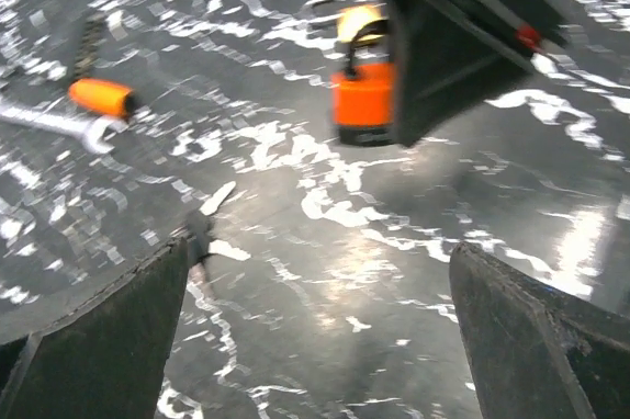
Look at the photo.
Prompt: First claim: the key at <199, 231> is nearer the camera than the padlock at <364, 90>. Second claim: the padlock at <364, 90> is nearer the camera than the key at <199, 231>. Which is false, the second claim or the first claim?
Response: the first claim

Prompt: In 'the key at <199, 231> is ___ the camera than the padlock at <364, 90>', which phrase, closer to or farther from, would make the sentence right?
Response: farther from

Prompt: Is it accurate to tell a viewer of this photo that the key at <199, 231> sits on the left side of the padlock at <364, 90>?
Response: yes

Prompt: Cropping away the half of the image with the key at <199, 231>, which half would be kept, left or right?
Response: right

